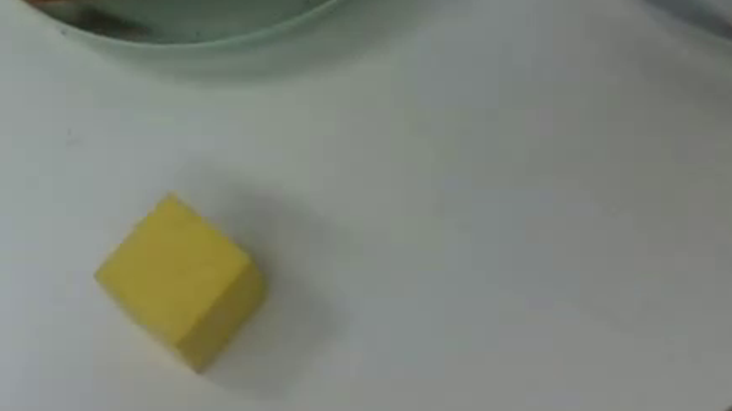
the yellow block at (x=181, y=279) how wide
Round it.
about 4 cm
